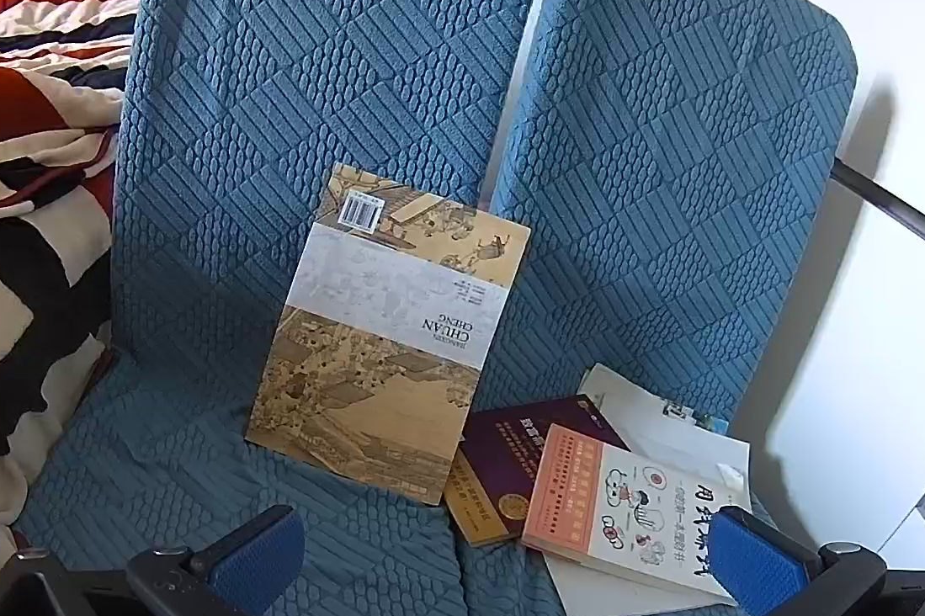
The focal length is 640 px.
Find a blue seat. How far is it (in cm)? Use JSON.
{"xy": [337, 3], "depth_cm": 48.6}
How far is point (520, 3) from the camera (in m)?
0.51
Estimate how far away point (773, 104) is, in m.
0.60
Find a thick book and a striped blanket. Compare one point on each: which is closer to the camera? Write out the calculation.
Thick book: at (402, 277), depth ≈ 56.6 cm
Striped blanket: at (29, 163), depth ≈ 46.6 cm
Comparison: 46.6 < 56.6
Answer: striped blanket
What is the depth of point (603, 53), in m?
0.53
